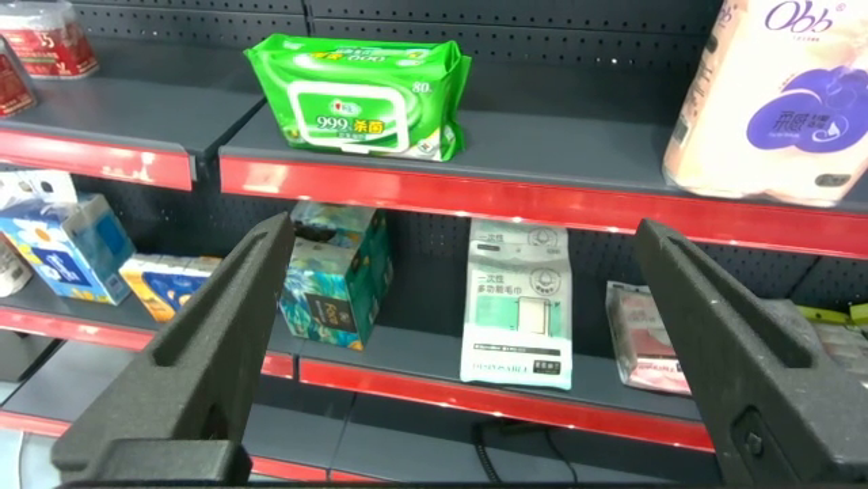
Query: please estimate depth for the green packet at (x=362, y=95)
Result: Roughly 39.2 cm from the viewpoint.
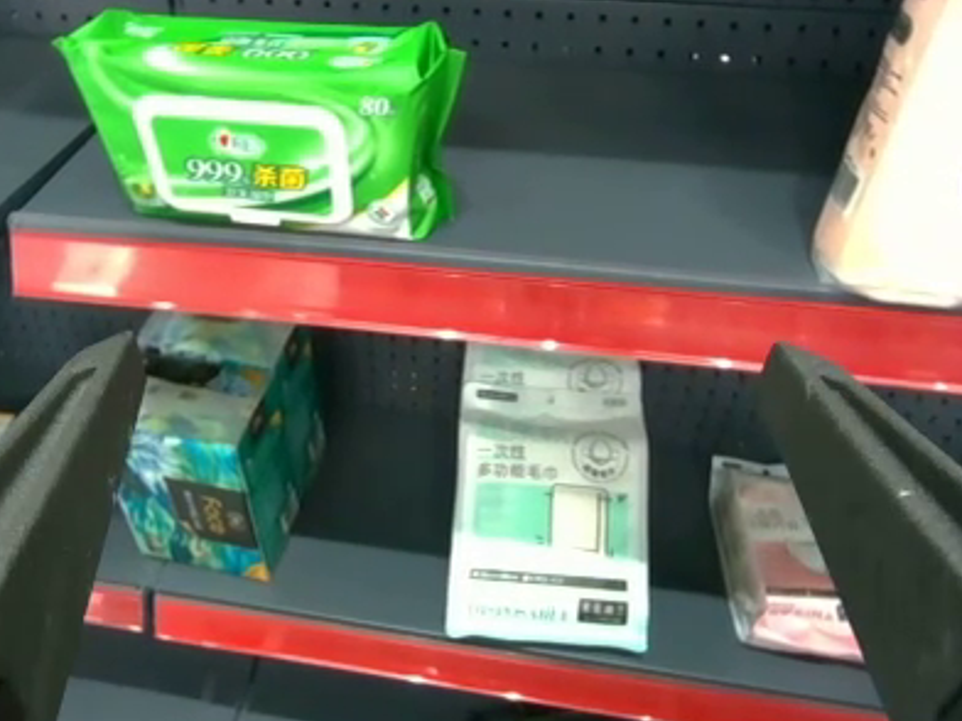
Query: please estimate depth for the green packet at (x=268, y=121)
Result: Roughly 39.2 cm from the viewpoint.
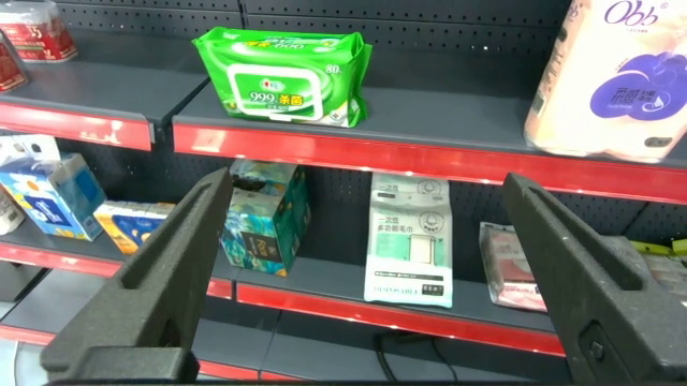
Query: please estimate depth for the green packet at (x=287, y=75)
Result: Roughly 39.2 cm from the viewpoint.
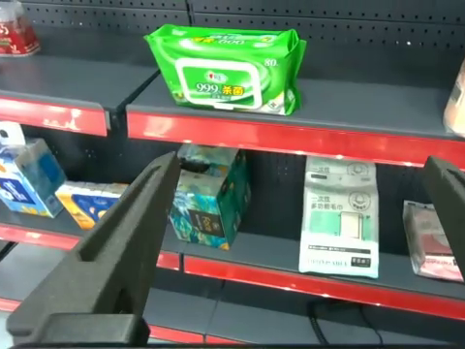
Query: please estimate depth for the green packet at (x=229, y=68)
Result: Roughly 39.2 cm from the viewpoint.
